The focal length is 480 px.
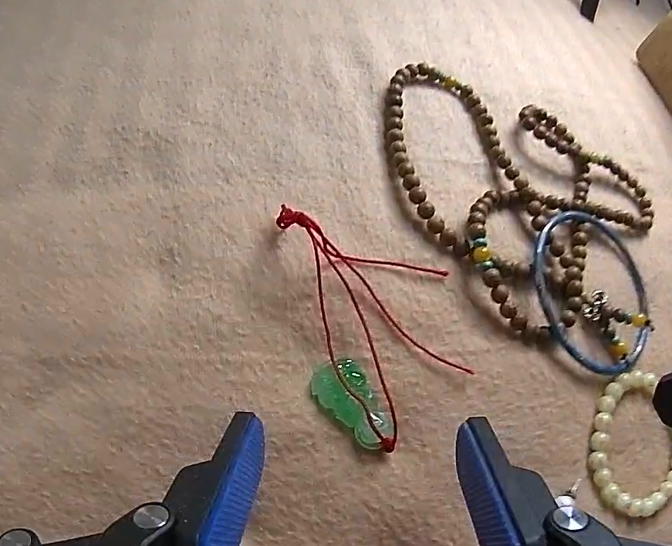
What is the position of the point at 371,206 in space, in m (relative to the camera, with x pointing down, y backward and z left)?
(-0.025, -0.176, -0.013)

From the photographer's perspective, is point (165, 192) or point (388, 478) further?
point (165, 192)

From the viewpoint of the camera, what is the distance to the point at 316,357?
0.149 metres

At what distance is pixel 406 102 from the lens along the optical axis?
20.3cm

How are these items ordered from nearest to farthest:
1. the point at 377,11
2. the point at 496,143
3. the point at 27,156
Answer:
the point at 27,156, the point at 496,143, the point at 377,11

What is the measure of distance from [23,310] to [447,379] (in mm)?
147

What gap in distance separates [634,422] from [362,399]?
0.384 ft

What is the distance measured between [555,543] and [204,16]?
248 mm

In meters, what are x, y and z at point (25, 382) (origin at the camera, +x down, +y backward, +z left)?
(0.033, -0.127, 0.101)

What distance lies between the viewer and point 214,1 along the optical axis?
8.40 inches

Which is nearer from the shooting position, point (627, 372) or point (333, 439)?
point (333, 439)

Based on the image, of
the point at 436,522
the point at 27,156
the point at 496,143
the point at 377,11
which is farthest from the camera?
the point at 377,11

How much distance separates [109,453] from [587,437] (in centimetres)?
16.6

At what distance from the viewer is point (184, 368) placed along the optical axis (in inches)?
5.51

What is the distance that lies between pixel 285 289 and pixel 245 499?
2.92 inches

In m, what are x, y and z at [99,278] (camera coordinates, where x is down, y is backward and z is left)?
(0.001, -0.146, 0.079)

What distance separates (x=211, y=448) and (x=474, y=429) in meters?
0.076

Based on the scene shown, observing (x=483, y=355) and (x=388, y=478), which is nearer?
(x=388, y=478)

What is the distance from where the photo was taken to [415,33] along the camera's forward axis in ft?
0.750

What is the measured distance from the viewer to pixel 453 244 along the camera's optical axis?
17.1cm

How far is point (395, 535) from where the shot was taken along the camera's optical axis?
0.130m

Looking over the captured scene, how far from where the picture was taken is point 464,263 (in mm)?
173

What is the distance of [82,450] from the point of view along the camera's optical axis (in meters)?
0.123
